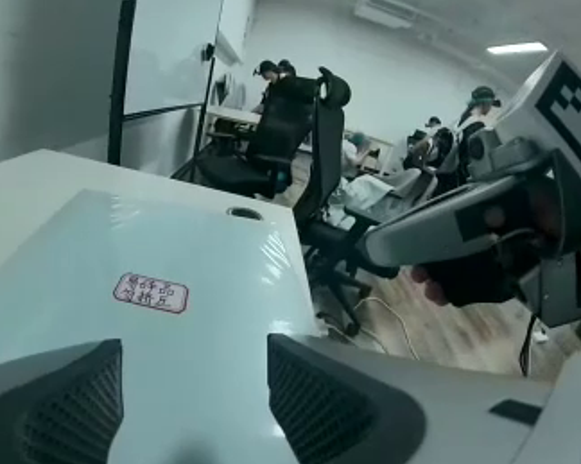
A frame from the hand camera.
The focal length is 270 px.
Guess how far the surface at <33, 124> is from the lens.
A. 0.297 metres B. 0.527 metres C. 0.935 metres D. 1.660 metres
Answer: B
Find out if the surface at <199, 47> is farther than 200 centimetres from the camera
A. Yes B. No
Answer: B
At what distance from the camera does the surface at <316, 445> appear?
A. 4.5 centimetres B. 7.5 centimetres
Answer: B
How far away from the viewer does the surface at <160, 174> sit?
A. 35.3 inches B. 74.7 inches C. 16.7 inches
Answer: B
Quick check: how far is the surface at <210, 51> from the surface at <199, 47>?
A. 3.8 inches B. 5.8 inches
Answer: B
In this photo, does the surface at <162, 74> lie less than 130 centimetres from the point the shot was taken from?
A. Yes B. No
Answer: A
